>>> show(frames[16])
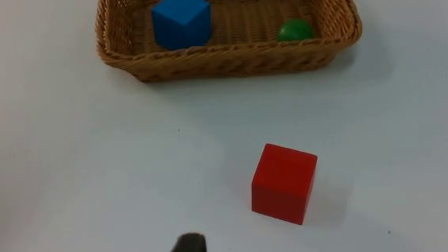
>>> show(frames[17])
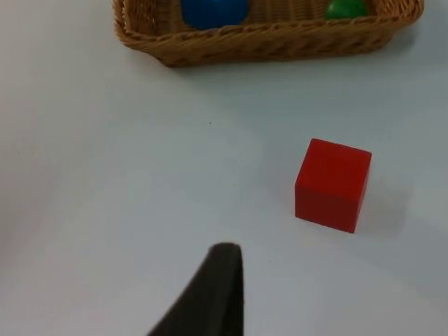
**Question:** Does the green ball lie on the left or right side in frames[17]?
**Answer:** right

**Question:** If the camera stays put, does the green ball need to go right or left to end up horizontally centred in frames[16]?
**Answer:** left

